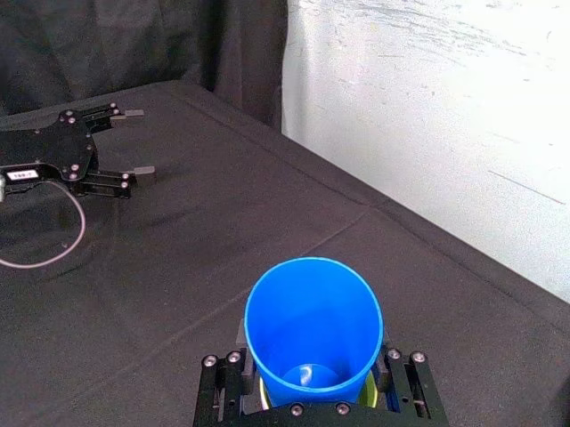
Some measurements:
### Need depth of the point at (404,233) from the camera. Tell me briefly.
41.4 centimeters from the camera.

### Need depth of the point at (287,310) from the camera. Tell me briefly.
18.1 centimeters from the camera.

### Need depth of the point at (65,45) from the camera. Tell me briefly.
62.3 centimeters from the camera.

